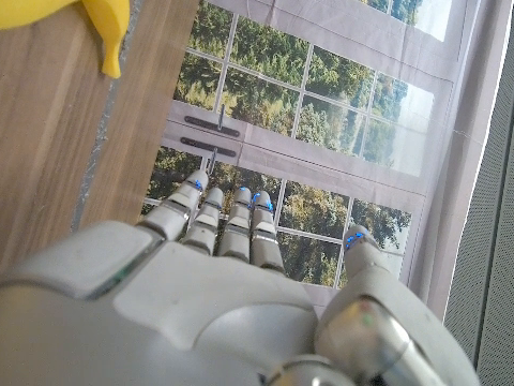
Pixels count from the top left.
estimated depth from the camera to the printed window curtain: 664 mm.
